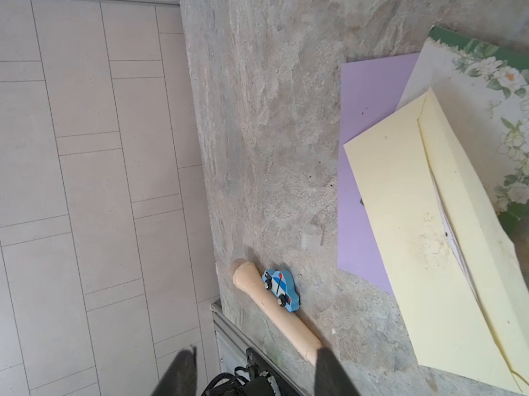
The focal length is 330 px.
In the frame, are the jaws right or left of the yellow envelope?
Left.
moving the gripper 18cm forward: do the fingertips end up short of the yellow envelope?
No.
